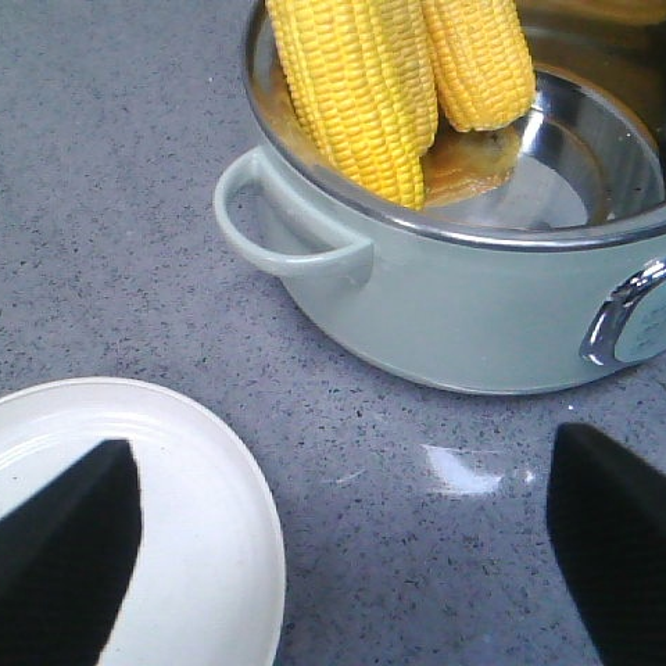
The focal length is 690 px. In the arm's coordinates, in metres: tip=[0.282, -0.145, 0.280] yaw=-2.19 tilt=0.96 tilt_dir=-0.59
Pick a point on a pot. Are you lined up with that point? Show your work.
Pot: pixel (551, 280)
Spot straight below the gripper: (351, 640)
Offset right in the picture ≈ 0.075 m
Offset up in the picture ≈ 0.105 m
Picture right, in the arm's axes = (cos(yaw), sin(yaw)) = (cos(-2.19), sin(-2.19)) = (-0.580, -0.814)
Picture up, in the arm's axes = (-sin(yaw), cos(yaw)) = (0.814, -0.580)
Move = offset right × picture right + offset up × picture up = 0.075 × (-0.580, -0.814) + 0.105 × (0.814, -0.580) = (0.042, -0.122) m
Goal = tip + move = (0.282, -0.145) + (0.042, -0.122) = (0.324, -0.267) m
Distance to move = √(0.042² + (-0.122)²) = 0.129 m
Lined up (within 0.02 m)? 0.129 ≥ 0.02, so no
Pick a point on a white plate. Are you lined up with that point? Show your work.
White plate: pixel (203, 602)
Spot straight below the gripper: (351, 640)
Offset right in the picture ≈ -0.064 m
Offset up in the picture ≈ 0.014 m
Picture right, in the arm's axes = (cos(yaw), sin(yaw)) = (cos(-2.19), sin(-2.19)) = (-0.580, -0.814)
Picture up, in the arm's axes = (-sin(yaw), cos(yaw)) = (0.814, -0.580)
Move = offset right × picture right + offset up × picture up = -0.064 × (-0.580, -0.814) + 0.014 × (0.814, -0.580) = (0.049, 0.044) m
Goal = tip + move = (0.282, -0.145) + (0.049, 0.044) = (0.331, -0.101) m
Distance to move = √(0.049² + 0.044²) = 0.066 m
Lined up (within 0.02 m)? 0.066 ≥ 0.02, so no
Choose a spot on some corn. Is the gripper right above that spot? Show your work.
Corn: pixel (484, 72)
Spot straight below the gripper: (351, 640)
Offset right in the picture ≈ 0.069 m
Offset up in the picture ≈ 0.247 m
Picture right, in the arm's axes = (cos(yaw), sin(yaw)) = (cos(-2.19), sin(-2.19)) = (-0.580, -0.814)
Picture up, in the arm's axes = (-sin(yaw), cos(yaw)) = (0.814, -0.580)
Move = offset right × picture right + offset up × picture up = 0.069 × (-0.580, -0.814) + 0.247 × (0.814, -0.580) = (0.161, -0.199) m
Goal = tip + move = (0.282, -0.145) + (0.161, -0.199) = (0.443, -0.344) m
Distance to move = √(0.161² + (-0.199)²) = 0.256 m
Lined up (within 0.02 m)? 0.256 ≥ 0.02, so no
